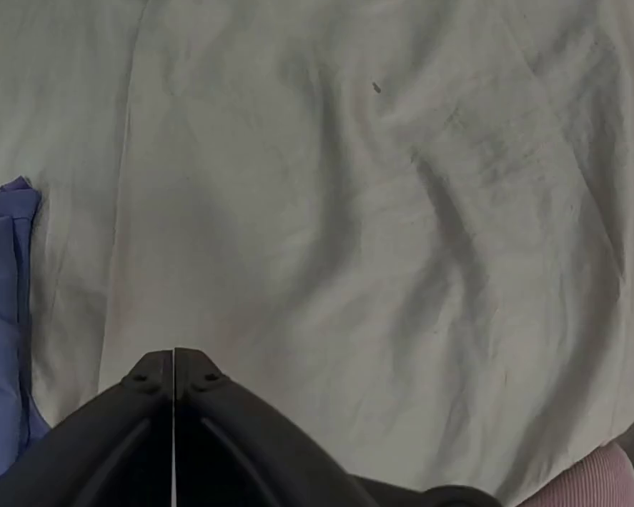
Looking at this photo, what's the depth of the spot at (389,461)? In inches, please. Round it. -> 6
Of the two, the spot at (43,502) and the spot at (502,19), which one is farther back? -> spot at (502,19)
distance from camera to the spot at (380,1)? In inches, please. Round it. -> 8
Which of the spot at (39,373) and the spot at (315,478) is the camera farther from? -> spot at (39,373)
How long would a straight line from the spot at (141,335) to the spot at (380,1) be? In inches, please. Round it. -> 8
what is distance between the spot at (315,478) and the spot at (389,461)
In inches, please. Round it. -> 4
